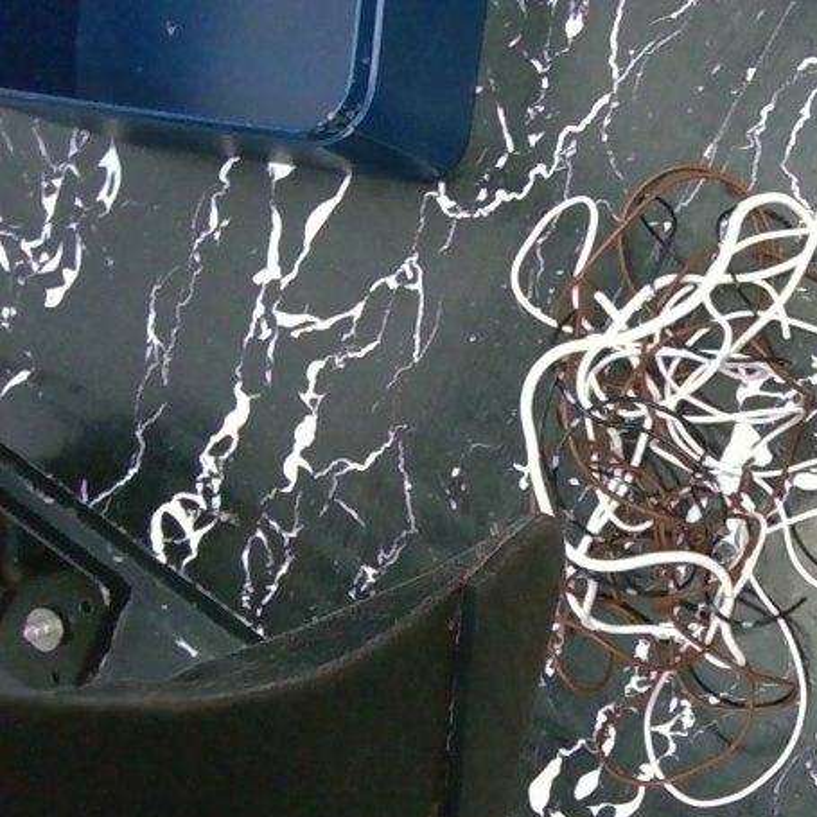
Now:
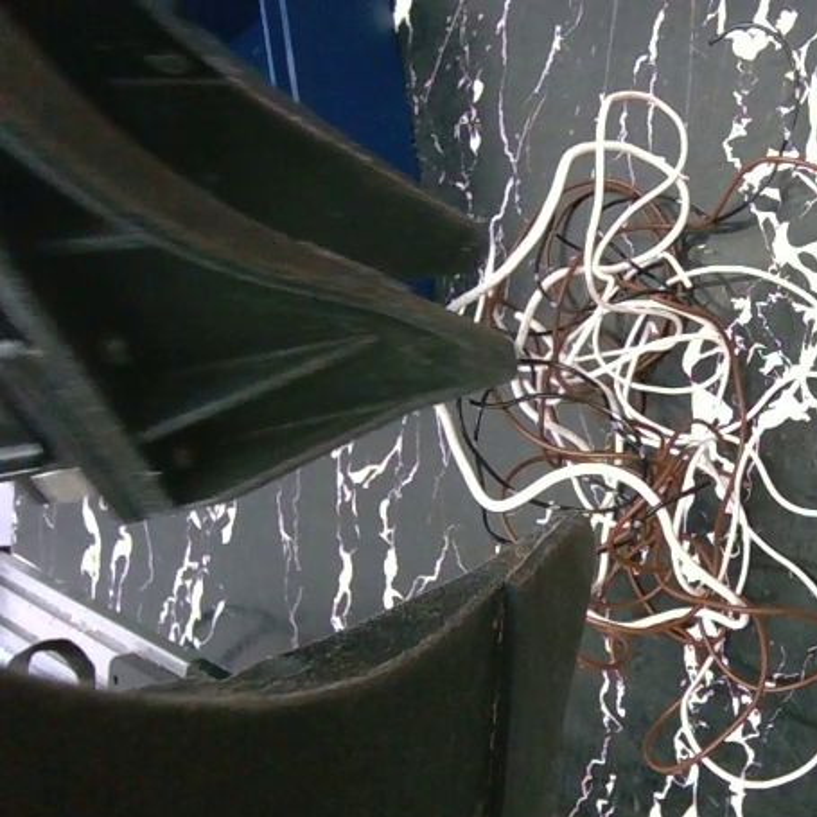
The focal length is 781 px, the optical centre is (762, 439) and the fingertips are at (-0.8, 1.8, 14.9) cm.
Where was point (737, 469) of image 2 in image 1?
[757, 512]
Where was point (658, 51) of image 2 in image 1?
out of view
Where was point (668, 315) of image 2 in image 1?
[743, 340]
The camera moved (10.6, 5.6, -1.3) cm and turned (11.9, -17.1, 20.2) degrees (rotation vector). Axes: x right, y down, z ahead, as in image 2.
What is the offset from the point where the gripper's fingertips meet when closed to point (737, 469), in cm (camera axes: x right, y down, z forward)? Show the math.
In image 1: (757, 512)
Lens distortion: small
Corrected for the turn = (757, 512) rotated by (-11.9, 17.1, -20.2) degrees = (1057, 640)
Shift in x = 1057 - 737 = 320 px
Pixels from centre = 1057 - 762 = 295 px
Depth = (focal length × move right - pixels from centre × move ahead) / shift = (781 × 10.6 - 295 × (-1.3)) / 320 = (8278.6 - (-383.5)) / 320 = 8662.1 / 320 = 27.1 cm
Right of the camera = (x - centre x) × depth / focal length = (737 - 762) × 27.1 / 781 = -0.9 cm
Down from the camera = (y - centre y) × depth / focal length = (469 - 439) × 27.1 / 781 = 1.0 cm
Offset = (right, down, depth) - fingertips = (-0.9, 1.0, 27.1) - (-0.8, 1.8, 14.9) = (-0.1, -0.8, 12.2) cm
Between the fingers? no
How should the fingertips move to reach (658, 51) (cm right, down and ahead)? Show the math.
In image 1: out of view, so can't triangulate
Depth by eye ≈ 28.5 cm
Right of the camera ≈ -3.9 cm
Down from the camera ≈ -14.3 cm
Offset = (right, down, depth) - fingertips = (-3.9, -14.3, 28.5) - (-0.8, 1.8, 14.9) = (-3.1, -16.1, 13.6) cm
Between the fingers? no
